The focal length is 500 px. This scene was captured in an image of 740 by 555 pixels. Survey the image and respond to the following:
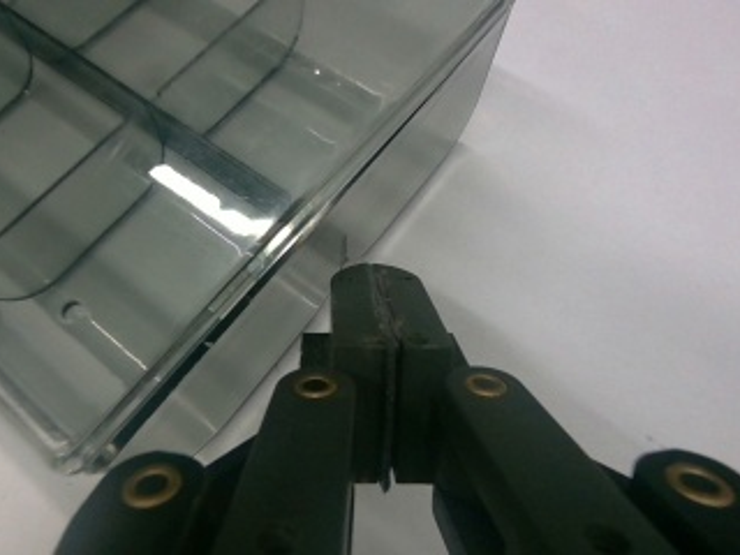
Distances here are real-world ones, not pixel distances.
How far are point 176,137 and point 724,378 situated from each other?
0.156m

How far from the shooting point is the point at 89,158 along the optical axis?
0.453ft

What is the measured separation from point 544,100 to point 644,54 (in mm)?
38

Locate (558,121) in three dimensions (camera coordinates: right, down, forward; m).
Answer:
(0.056, -0.047, 0.154)

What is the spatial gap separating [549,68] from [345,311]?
0.396ft

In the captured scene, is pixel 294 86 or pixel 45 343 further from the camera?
pixel 294 86

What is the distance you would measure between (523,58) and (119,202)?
131mm

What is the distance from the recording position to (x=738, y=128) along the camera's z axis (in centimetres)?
15.4

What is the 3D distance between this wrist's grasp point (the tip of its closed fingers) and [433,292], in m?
0.026

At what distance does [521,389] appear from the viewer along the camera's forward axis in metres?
0.072

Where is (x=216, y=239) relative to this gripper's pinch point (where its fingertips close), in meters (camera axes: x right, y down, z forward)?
(-0.040, -0.016, 0.017)

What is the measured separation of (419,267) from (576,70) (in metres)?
0.085

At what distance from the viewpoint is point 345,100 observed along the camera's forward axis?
6.11 inches

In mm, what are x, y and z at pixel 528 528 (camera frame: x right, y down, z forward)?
(16, 25, 51)

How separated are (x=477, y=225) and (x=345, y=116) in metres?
0.052

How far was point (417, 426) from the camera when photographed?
79 millimetres

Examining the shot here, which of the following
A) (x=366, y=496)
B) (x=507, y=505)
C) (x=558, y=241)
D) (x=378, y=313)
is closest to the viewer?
(x=507, y=505)

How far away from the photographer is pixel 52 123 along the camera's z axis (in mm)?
143

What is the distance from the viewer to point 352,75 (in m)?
0.159

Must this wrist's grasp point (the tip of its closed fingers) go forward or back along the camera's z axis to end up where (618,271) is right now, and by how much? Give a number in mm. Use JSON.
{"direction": "forward", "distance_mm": 23}

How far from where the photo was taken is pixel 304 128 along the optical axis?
151 millimetres

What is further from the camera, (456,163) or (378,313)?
(456,163)

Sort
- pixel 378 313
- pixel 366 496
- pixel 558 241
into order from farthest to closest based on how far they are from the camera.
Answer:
pixel 558 241 → pixel 366 496 → pixel 378 313

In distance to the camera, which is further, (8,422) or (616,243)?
(616,243)

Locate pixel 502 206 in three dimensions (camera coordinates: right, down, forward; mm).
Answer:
(36, -20, 142)

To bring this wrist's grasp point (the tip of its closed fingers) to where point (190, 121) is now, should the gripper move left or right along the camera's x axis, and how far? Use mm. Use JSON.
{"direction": "left", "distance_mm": 53}

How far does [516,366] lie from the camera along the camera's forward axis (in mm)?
125
